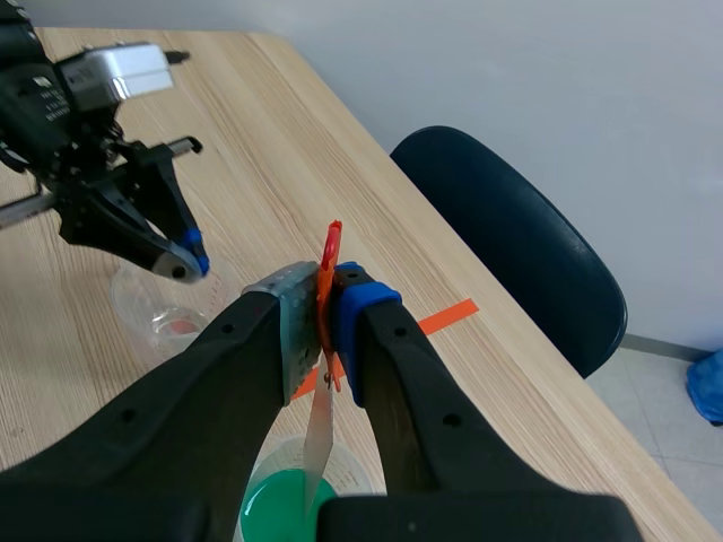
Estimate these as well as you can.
The photo places the spot at pixel x=643, y=168 at a depth of one hundred four centimetres.
The real-world distance between the spot at pixel x=240, y=383 and the spot at pixel x=411, y=195 is approximately fifty-nine centimetres.
Between the spot at pixel x=241, y=413 and the spot at pixel x=34, y=94, the one closer to the camera is the spot at pixel x=241, y=413.
In this image, the depth of the spot at pixel x=411, y=195 is roughly sixty-five centimetres.
The spot at pixel x=240, y=383 has a depth from the camera of eight centimetres.
Measured from the camera, the closer of the spot at pixel x=303, y=137 and the spot at pixel x=146, y=127 is the spot at pixel x=146, y=127.
Measured point to point, the spot at pixel x=241, y=413 and the spot at pixel x=146, y=127 are sixty centimetres apart.
